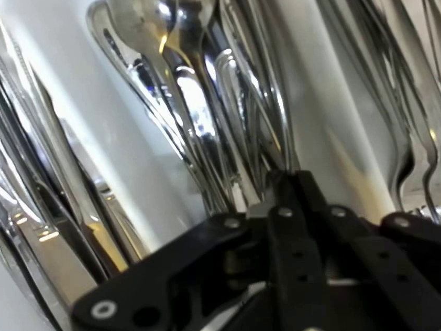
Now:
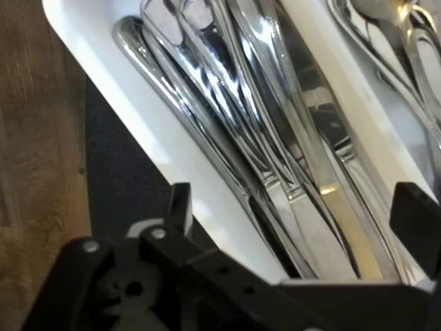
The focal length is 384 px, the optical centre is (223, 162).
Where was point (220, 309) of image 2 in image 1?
on the gripper
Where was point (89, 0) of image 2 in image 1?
out of view
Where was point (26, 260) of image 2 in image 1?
out of view
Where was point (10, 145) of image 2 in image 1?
out of view
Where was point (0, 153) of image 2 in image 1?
out of view
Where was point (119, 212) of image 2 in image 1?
out of view
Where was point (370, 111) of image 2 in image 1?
[97, 157]
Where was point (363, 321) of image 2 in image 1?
on the gripper
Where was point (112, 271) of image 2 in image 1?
on the gripper
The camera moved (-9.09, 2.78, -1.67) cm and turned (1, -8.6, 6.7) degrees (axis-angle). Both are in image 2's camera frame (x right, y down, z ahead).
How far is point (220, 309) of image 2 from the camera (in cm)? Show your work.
In image 1: it moves with the camera, so can't triangulate
Depth ≈ 8.3 cm
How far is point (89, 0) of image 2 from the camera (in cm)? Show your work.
In image 1: out of view, so can't triangulate
Depth ≈ 18.3 cm
